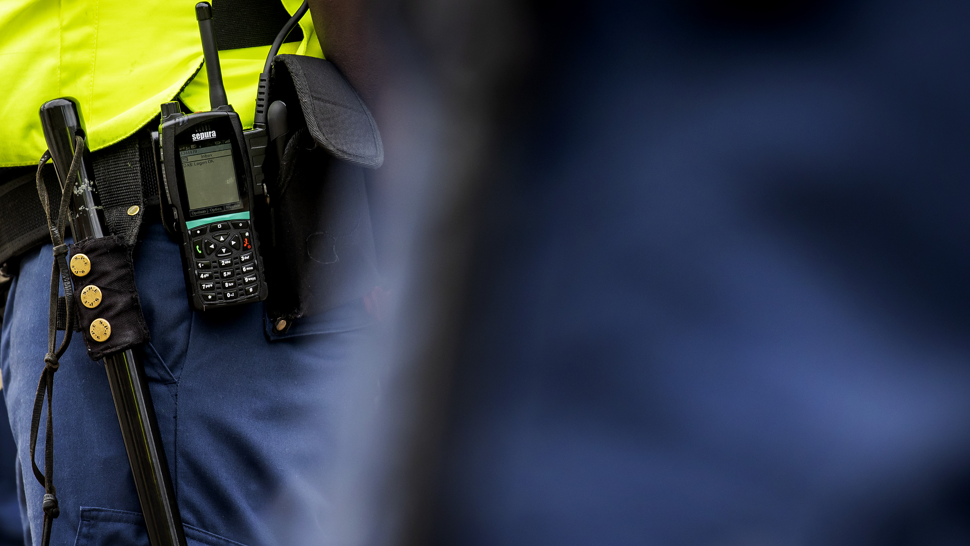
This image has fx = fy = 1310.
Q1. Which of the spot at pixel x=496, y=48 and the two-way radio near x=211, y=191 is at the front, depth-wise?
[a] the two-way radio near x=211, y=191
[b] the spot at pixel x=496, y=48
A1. [b]

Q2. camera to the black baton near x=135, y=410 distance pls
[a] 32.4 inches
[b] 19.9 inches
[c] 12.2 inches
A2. [a]

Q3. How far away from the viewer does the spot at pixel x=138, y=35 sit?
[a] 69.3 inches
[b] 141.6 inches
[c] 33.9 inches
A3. [c]

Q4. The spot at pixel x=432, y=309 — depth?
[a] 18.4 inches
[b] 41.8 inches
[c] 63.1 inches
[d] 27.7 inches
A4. [a]

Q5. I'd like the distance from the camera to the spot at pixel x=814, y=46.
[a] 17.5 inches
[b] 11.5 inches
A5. [a]

